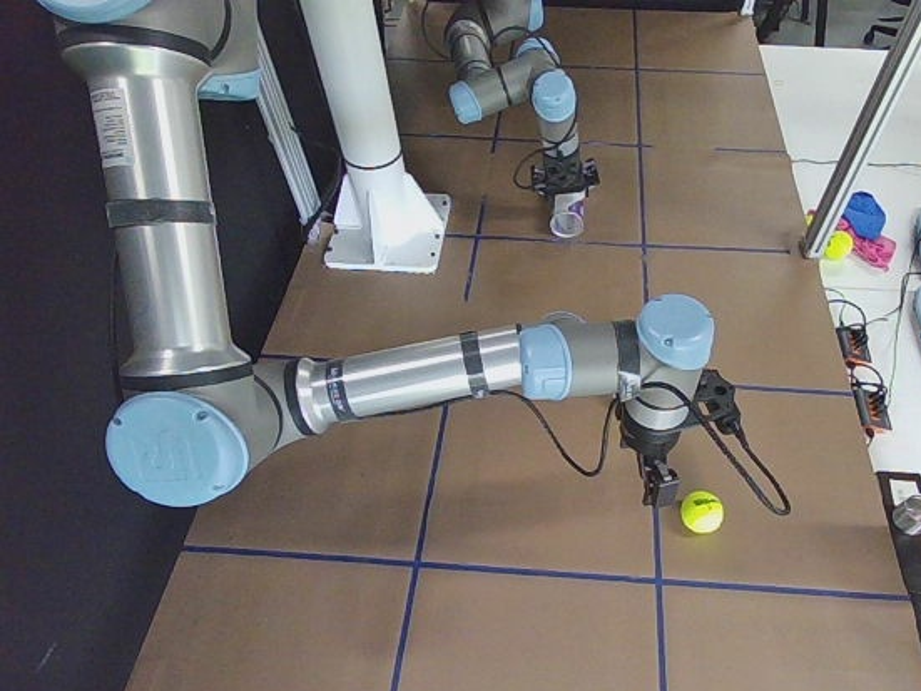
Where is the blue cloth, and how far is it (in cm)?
(865, 214), 164.7 cm
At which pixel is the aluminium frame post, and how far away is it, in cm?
(863, 149), 120.1 cm
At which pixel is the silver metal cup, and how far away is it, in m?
(916, 514), 1.083 m
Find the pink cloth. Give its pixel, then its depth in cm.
(881, 250), 158.0 cm
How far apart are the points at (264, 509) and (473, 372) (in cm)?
57.7
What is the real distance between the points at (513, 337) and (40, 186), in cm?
62.0
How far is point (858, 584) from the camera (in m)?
1.001
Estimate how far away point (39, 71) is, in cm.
74.4
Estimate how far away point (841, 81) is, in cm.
208.2
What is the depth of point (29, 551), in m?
0.817
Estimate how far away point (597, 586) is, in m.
1.001
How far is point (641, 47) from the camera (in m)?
2.004
